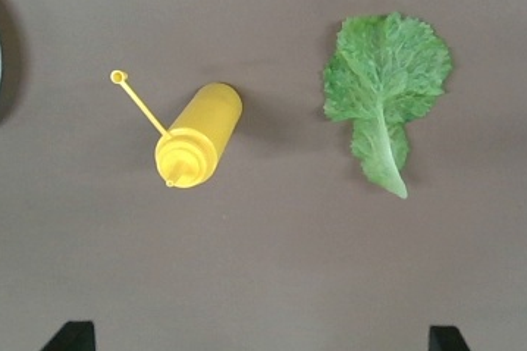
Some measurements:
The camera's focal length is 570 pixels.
To line up the gripper with the green lettuce leaf, which way, right or left, should the green lettuce leaf be moved in the camera's view? Left
Sweeping your eyes across the image from right to left, which do you reach first, the yellow squeeze bottle at (198,135) or the green lettuce leaf? The green lettuce leaf
